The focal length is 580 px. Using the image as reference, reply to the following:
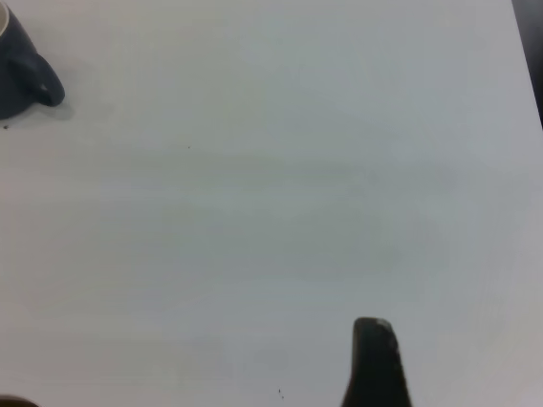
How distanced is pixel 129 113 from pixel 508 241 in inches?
14.70

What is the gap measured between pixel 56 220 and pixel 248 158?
17.9 centimetres

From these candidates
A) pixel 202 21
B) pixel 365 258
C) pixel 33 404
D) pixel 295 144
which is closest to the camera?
pixel 33 404

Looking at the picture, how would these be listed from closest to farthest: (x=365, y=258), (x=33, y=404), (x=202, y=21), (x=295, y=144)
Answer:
(x=33, y=404), (x=365, y=258), (x=295, y=144), (x=202, y=21)

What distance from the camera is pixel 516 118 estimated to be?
581mm

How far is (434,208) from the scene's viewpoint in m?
0.530

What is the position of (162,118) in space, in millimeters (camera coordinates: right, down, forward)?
(-107, -83, 570)

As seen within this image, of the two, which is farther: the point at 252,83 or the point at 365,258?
the point at 252,83

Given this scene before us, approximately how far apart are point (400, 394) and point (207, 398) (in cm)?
37.6

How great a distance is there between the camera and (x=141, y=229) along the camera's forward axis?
51.3 centimetres

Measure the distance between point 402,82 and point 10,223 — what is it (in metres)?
0.399

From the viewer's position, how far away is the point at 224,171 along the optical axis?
0.543 m

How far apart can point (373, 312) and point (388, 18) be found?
339 mm

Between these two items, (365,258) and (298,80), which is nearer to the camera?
(365,258)

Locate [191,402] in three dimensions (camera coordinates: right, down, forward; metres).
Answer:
(-0.060, 0.151, 0.445)

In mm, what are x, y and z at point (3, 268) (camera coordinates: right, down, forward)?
(-223, 55, 493)

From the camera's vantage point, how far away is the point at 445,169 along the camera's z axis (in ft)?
1.806

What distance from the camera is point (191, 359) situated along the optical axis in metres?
0.460

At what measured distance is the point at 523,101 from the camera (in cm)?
59.1

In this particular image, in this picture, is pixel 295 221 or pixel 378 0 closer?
pixel 295 221

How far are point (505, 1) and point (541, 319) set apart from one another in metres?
0.373

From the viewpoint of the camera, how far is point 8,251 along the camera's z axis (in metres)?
0.500

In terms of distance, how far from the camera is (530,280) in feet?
1.637
